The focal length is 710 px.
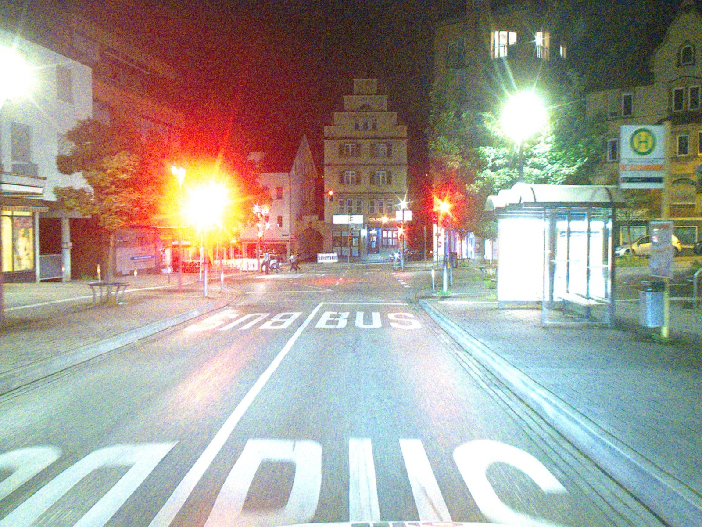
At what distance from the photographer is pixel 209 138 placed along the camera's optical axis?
5328cm

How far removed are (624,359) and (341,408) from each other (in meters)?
4.27

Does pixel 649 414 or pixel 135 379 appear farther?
pixel 135 379

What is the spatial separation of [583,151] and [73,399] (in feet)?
52.4

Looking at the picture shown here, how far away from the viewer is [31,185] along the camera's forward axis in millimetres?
24320

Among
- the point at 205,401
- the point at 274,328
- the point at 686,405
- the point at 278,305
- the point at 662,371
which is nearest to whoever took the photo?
the point at 686,405

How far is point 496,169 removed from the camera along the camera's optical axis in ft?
70.7

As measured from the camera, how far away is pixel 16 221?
1174 inches

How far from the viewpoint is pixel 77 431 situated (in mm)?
6267

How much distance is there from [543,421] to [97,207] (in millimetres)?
16550

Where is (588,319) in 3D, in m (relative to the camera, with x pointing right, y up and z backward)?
(4.95, -1.12, -14.65)

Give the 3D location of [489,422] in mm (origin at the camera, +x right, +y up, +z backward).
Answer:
(1281, -1400, -6523)

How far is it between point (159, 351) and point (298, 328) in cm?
356

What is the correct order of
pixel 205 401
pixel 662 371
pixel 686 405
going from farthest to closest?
pixel 662 371
pixel 205 401
pixel 686 405

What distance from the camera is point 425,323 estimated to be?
15881mm

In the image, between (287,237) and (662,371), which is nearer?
(662,371)

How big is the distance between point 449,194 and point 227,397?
16.0 m

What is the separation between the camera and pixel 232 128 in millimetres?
53710

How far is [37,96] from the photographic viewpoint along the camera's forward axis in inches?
1206

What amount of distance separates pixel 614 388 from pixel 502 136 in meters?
14.3

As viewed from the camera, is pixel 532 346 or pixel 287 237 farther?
pixel 287 237

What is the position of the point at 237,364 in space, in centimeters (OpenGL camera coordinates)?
(-159, -134, -999)

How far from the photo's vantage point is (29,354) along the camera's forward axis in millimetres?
10366
